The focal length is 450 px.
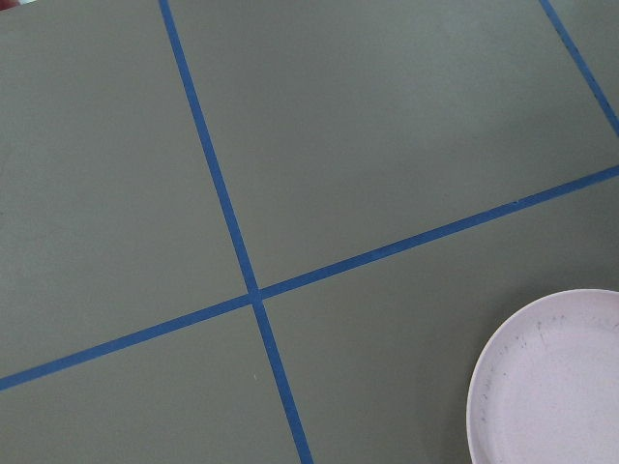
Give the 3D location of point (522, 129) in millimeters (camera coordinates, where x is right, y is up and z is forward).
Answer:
(216, 107, 456)

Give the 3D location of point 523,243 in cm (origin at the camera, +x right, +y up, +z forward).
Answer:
(20.2, -0.8, 42.6)

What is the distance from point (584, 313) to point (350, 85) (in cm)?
31.1

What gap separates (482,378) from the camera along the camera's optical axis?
382 millimetres

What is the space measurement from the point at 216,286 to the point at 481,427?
0.852 feet

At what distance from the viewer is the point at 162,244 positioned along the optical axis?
428 millimetres

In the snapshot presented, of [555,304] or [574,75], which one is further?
[574,75]

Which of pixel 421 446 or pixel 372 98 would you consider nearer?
pixel 421 446

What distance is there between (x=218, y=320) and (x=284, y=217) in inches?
4.52

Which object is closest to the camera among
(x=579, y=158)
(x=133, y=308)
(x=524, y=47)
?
(x=133, y=308)

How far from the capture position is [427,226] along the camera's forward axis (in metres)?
0.430

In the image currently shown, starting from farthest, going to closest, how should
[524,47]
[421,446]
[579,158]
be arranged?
[524,47]
[579,158]
[421,446]

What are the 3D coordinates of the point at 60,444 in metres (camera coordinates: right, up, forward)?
(-0.214, -0.179, 0.383)

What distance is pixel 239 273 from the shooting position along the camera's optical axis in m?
0.420

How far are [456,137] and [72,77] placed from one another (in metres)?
0.406

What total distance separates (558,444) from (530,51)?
15.23 inches

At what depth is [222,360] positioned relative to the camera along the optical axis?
15.75 inches

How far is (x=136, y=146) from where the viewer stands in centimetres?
45.5

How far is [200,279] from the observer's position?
0.419 m

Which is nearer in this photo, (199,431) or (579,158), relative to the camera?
(199,431)

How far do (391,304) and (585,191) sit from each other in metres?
0.223

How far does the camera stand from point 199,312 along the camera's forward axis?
0.411m

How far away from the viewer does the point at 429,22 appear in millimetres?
490
